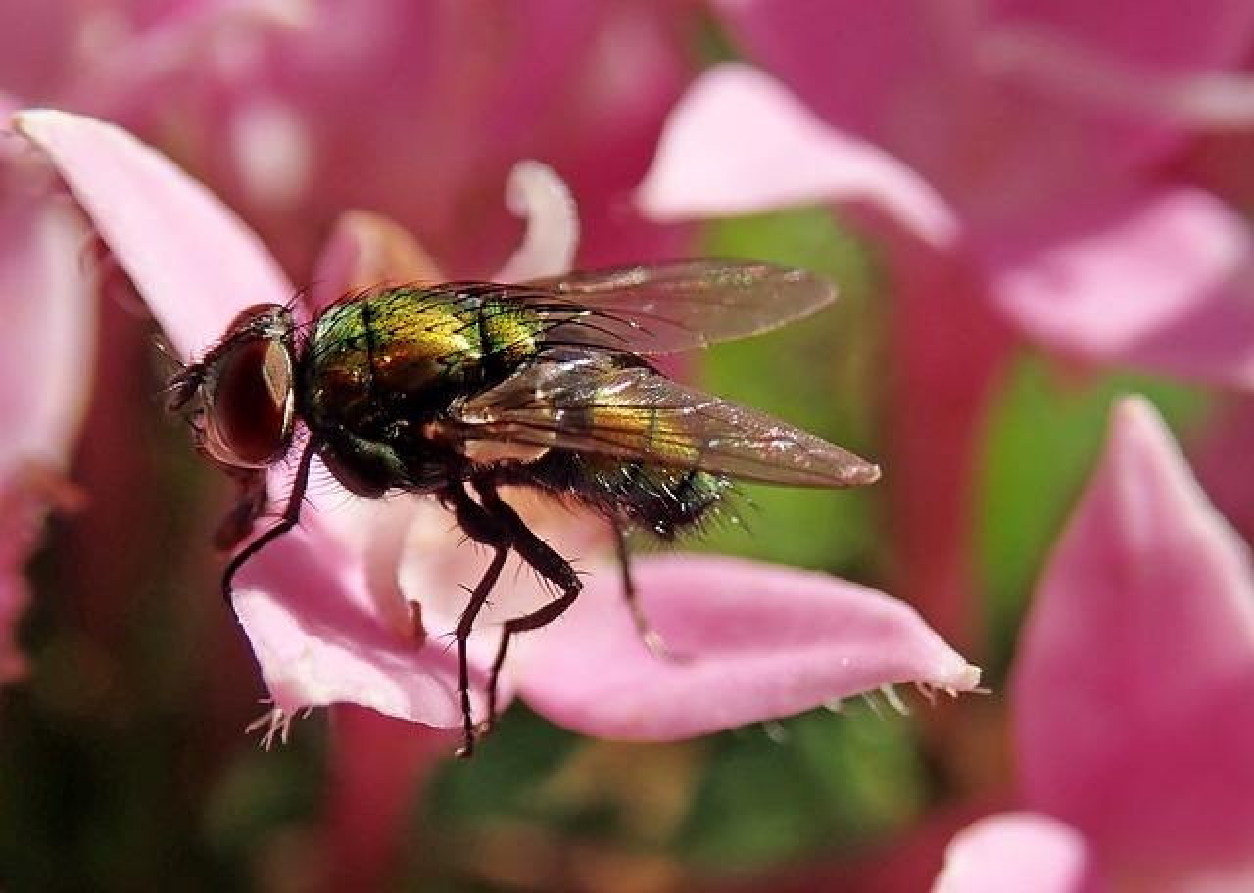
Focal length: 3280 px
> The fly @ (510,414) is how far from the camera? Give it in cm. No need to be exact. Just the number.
4
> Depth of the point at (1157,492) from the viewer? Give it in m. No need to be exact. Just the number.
0.04
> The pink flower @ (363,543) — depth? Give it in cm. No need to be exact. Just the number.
5
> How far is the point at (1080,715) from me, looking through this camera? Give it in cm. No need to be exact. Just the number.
5
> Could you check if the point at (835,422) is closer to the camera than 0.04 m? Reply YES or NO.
NO
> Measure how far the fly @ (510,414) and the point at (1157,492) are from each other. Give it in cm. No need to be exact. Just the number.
1
